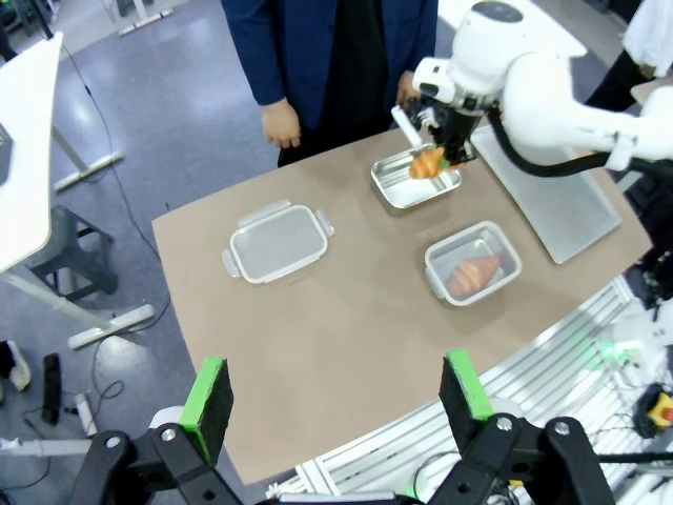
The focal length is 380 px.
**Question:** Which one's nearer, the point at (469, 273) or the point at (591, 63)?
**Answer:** The point at (469, 273) is closer.

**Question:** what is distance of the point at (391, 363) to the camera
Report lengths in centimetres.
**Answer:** The camera is 69.8 cm from the point at (391, 363).

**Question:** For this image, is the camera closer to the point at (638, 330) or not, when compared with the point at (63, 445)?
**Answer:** yes

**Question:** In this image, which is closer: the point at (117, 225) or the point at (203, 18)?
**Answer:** Should be the point at (117, 225).

